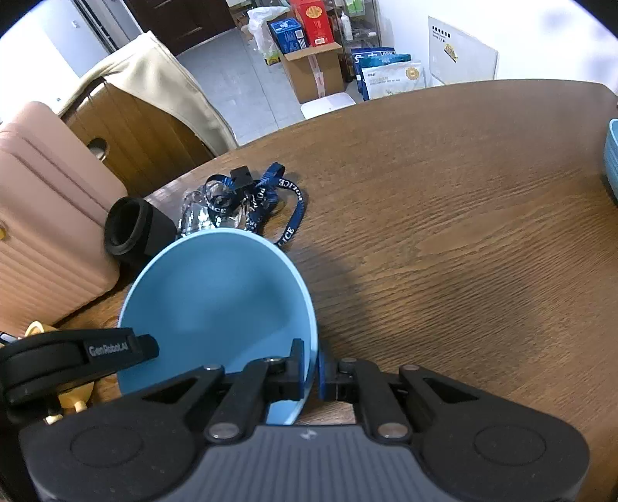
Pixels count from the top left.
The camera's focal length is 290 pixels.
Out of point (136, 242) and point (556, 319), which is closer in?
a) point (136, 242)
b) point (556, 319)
b)
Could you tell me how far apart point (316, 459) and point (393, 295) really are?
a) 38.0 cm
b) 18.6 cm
b)
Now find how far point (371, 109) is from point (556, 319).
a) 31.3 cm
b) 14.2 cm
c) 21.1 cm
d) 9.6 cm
a)
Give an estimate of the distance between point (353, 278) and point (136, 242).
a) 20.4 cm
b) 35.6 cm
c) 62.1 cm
a)
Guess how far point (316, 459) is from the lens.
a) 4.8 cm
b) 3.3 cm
a)
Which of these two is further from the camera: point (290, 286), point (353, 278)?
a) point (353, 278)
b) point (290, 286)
a)
